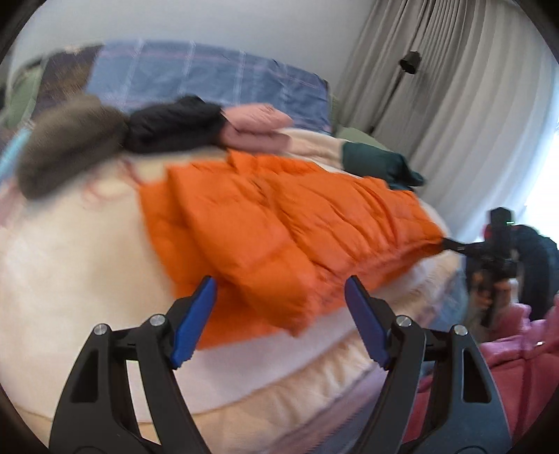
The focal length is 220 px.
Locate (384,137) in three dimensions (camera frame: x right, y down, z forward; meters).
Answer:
(0.760, -0.578, 1.315)

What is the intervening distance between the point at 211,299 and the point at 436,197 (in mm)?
1418

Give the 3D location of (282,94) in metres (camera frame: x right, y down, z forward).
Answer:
(0.023, -0.771, 1.163)

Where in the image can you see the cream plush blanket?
(70, 279)

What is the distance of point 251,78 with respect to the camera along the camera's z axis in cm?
104.8

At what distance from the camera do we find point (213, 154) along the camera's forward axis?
0.420 metres

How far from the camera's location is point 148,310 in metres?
0.153

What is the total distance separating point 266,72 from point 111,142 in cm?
112.6

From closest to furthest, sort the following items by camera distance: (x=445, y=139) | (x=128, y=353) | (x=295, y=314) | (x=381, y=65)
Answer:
(x=128, y=353) → (x=295, y=314) → (x=445, y=139) → (x=381, y=65)

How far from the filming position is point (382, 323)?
7.0cm

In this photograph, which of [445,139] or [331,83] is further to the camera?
[331,83]

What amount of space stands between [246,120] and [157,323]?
0.490m

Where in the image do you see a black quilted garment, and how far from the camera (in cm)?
(171, 125), 35.5 cm

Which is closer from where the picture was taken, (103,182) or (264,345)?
(264,345)

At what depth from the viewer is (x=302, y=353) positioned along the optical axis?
168 mm

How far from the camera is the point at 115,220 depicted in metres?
0.211

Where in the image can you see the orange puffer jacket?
(279, 223)

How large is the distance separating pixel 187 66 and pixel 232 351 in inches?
49.08

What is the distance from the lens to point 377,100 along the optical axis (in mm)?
1334

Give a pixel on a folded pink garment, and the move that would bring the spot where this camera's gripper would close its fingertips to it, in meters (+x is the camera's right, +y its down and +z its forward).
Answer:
[258, 129], offset (-0.050, -0.259, 0.370)

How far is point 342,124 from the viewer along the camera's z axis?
1649 millimetres
